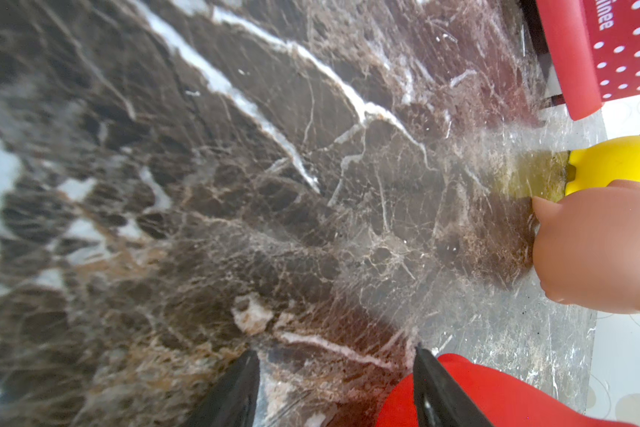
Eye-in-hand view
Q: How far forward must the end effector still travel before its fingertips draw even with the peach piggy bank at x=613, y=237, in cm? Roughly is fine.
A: 12 cm
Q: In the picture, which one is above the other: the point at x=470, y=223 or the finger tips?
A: The point at x=470, y=223
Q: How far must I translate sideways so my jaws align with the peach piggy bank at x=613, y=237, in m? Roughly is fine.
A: Right by 0.24 m
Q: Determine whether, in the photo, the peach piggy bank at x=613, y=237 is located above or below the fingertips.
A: Above
